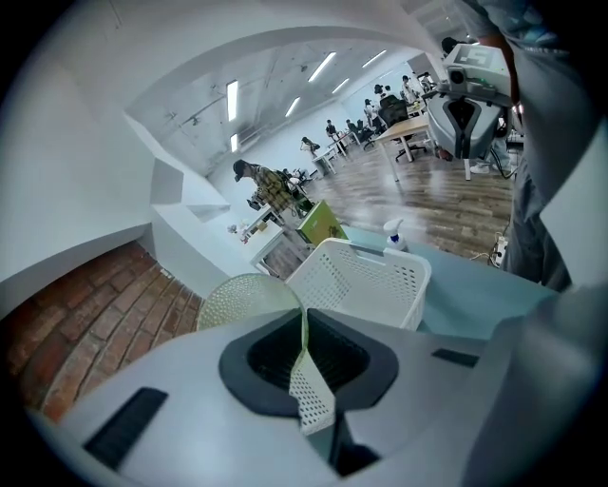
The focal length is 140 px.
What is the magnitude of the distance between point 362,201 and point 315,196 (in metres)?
1.830

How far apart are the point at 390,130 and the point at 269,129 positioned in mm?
4160

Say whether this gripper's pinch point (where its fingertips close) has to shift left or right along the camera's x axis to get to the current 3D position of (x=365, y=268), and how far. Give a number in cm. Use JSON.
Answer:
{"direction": "right", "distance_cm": 13.1}

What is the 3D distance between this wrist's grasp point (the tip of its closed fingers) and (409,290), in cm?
23.2

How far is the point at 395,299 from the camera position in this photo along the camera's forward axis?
0.286 meters

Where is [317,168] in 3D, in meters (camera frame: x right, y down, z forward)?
(0.514, -2.636, 4.923)

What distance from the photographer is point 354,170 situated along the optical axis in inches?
141.41

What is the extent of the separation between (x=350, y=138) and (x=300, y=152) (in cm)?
208.5

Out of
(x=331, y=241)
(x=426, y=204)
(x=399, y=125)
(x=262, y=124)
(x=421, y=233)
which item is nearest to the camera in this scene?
(x=331, y=241)

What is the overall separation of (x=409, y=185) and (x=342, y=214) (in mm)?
1170

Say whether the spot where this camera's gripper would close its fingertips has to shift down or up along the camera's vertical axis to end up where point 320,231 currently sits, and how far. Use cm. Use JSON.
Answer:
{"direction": "up", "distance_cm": 8.6}

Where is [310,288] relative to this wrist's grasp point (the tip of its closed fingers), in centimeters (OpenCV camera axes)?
(0.9, 7.1, 25.3)

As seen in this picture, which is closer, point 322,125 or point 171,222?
point 171,222

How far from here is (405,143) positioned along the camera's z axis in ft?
6.533

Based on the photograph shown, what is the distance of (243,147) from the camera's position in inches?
161.94

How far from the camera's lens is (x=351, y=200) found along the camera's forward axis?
2578 millimetres

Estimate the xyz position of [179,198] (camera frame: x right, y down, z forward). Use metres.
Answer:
(-0.807, -0.277, 0.743)

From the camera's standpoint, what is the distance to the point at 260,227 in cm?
181.9

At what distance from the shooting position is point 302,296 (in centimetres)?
35.7

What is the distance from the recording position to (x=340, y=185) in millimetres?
3468

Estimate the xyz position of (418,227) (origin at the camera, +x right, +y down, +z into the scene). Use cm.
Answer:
(120.1, -13.8, 127.4)

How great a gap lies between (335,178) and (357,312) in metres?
4.336

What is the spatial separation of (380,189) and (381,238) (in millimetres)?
2148

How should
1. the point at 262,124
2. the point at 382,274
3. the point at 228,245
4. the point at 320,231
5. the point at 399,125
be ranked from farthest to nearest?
the point at 262,124, the point at 399,125, the point at 228,245, the point at 320,231, the point at 382,274

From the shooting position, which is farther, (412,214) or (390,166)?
(390,166)

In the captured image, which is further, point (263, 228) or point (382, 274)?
point (263, 228)

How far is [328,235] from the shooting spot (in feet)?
1.711
